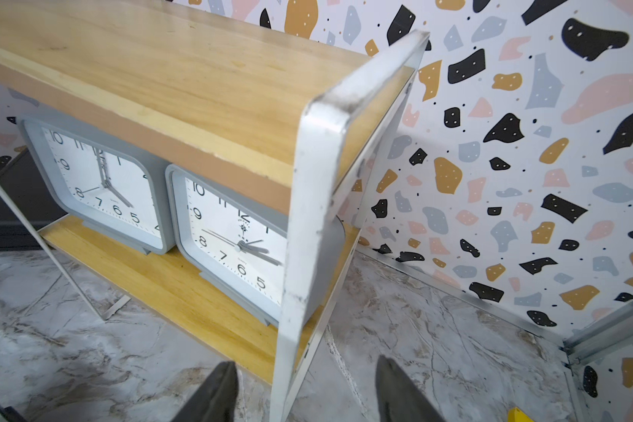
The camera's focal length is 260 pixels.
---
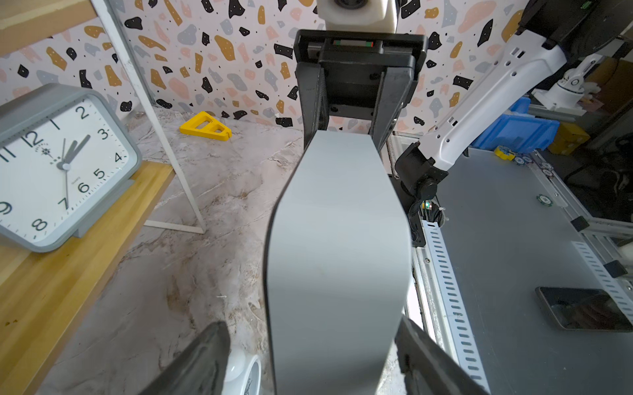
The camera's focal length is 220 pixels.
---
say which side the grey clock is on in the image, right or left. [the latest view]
left
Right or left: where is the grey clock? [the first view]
left
